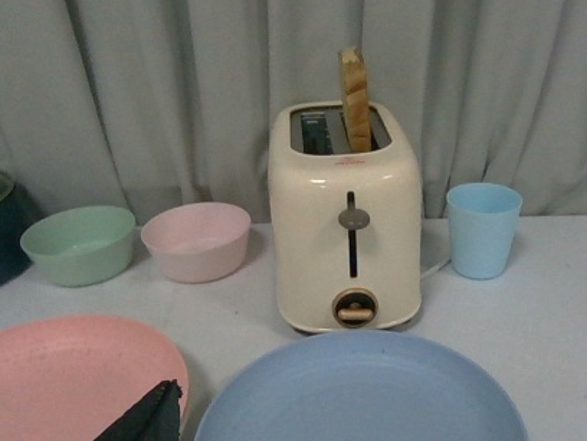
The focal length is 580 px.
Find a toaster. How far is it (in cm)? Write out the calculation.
Position in the image: (346, 208)
Opposite edges: (272, 220), (421, 210)
Size in pixels = √((421 − 272)² + (220 − 210)²) = 149 px
Physical size ≈ 12.6 cm
Distance = focal length × physical size ÷ size in pixels = 580 × 12.6 ÷ 149 = 49.0 cm
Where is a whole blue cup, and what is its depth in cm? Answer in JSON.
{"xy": [474, 222], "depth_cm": 56.5}
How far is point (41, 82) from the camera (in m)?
0.595
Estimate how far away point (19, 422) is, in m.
0.439
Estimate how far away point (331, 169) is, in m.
0.459
